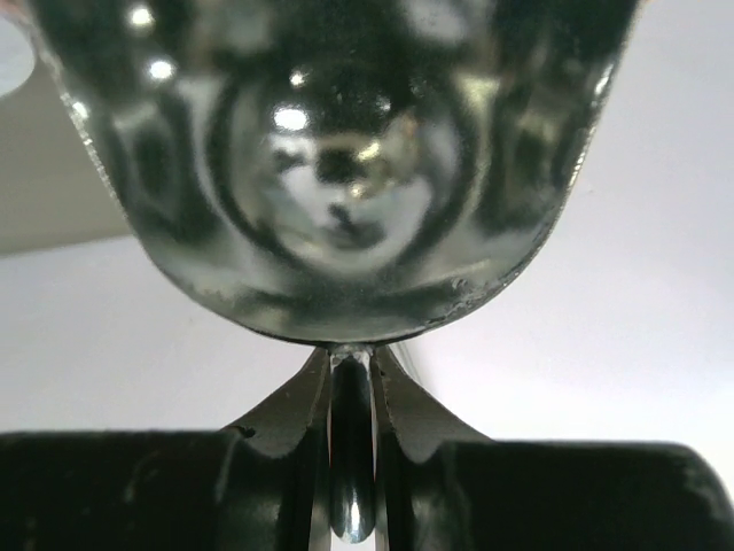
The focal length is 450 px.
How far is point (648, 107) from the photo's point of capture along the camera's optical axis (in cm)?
52.2

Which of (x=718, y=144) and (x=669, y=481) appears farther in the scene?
(x=718, y=144)

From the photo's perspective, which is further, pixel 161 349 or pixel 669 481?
pixel 161 349

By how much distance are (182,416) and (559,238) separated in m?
0.56

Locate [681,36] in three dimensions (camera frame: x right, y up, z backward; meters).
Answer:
(0.346, 0.267, -0.488)

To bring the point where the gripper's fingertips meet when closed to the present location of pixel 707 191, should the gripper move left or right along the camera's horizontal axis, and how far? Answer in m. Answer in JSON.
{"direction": "right", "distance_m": 0.389}

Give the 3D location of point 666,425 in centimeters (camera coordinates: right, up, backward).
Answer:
(39.4, -19.1, -58.3)

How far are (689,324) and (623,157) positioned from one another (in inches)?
8.61

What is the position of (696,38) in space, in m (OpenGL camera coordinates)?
(0.356, 0.260, -0.481)

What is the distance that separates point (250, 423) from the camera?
7.7cm

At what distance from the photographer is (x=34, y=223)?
450 millimetres

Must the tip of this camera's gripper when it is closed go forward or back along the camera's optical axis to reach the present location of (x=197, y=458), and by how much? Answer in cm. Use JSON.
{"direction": "back", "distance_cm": 11.6}

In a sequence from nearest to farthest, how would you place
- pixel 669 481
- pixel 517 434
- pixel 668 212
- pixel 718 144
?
pixel 669 481, pixel 718 144, pixel 668 212, pixel 517 434

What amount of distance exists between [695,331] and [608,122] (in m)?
0.28

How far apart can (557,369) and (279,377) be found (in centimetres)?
41.8

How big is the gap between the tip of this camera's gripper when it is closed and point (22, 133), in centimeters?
30.6

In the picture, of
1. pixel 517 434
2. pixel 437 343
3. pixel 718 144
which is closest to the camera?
pixel 718 144

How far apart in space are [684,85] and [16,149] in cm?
64.4

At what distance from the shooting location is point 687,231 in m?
0.52

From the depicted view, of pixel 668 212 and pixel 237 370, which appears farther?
pixel 237 370

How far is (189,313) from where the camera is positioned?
0.62 metres

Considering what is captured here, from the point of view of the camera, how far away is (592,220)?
1.942 ft

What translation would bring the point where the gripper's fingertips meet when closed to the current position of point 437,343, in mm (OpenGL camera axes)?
(132, -96, -667)

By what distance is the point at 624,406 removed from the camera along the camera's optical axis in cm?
61.4

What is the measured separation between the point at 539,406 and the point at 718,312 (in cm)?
28.1

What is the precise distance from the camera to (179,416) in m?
0.57

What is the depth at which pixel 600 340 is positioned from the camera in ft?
2.03
